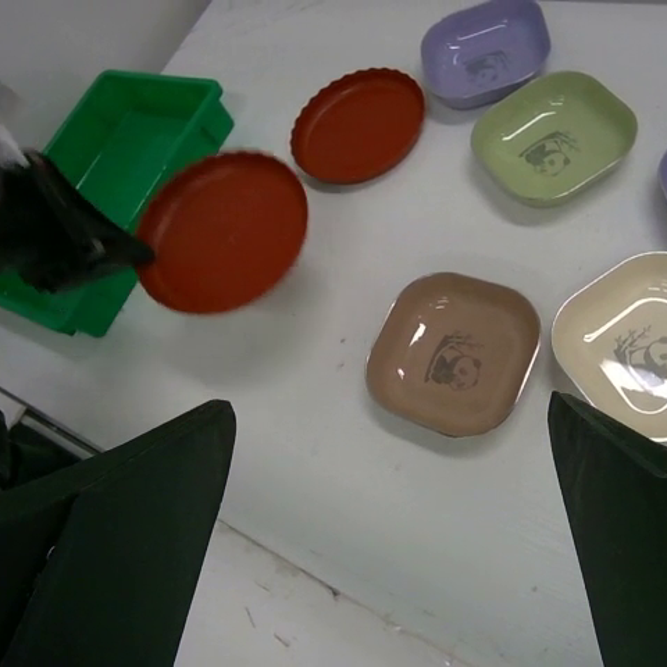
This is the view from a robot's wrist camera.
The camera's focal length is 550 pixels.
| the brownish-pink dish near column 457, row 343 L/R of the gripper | right |
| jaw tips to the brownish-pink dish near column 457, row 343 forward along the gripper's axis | 24 centimetres |
